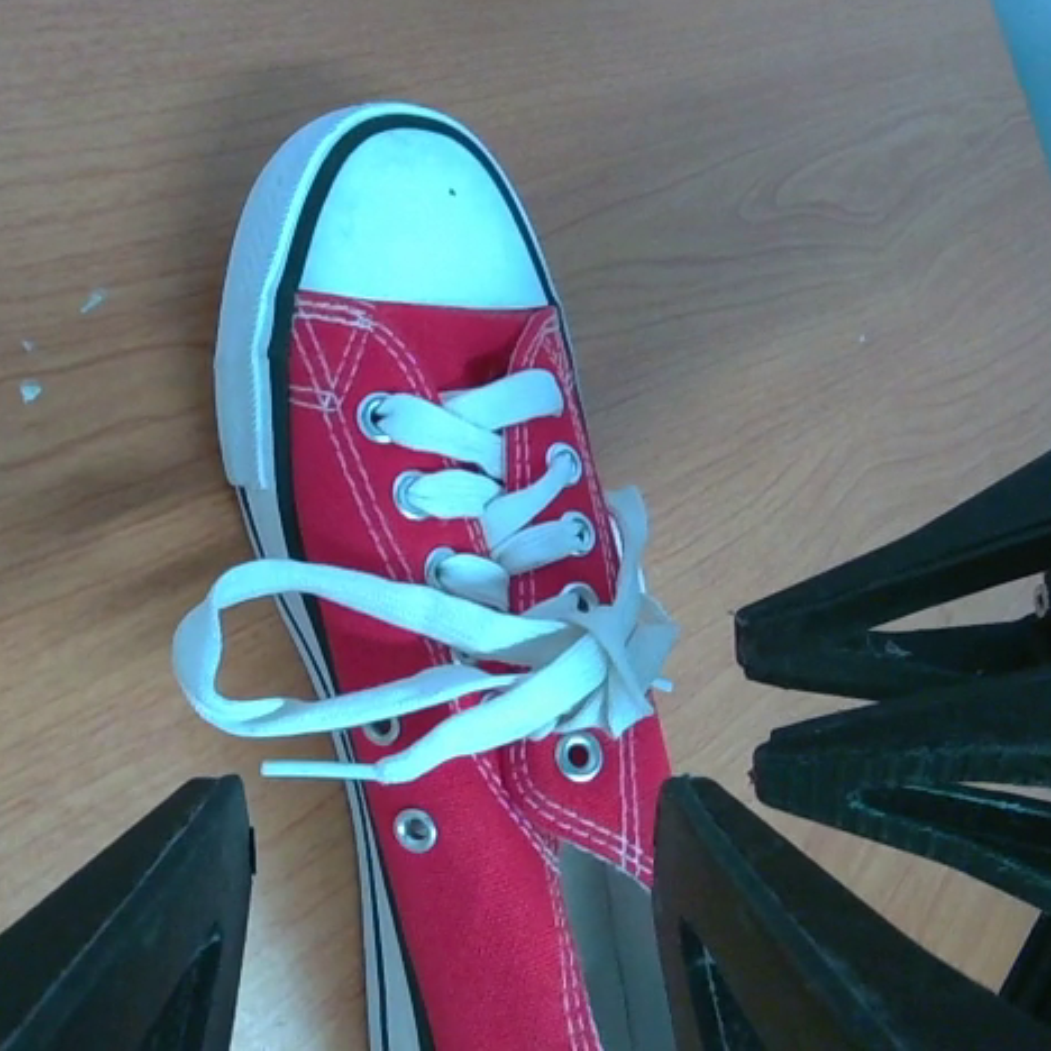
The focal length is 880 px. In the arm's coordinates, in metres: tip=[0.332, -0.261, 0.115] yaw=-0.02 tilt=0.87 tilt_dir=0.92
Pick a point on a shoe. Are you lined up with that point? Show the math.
Shoe: pixel (448, 562)
Going straight down, the gripper lands at: (162, 783)
Error right in the image ≈ 0.039 m
Error up in the image ≈ 0.043 m
Image right, in the arm's axes = (cos(yaw), sin(yaw)) = (cos(-0.02), sin(-0.02)) = (1.000, -0.020)
Image up, in the arm's axes = (-sin(yaw), cos(yaw)) = (0.020, 1.000)
Move = error right × image right + error up × image up = 0.039 × (1.000, -0.020) + 0.043 × (0.020, 1.000) = (0.040, 0.042) m
Target = tip + move = (0.332, -0.261) + (0.040, 0.042) = (0.372, -0.219) m
Distance to move = √(0.040² + 0.042²) = 0.058 m
Lined up (within 0.02 m)? 0.058 ≥ 0.02, so no
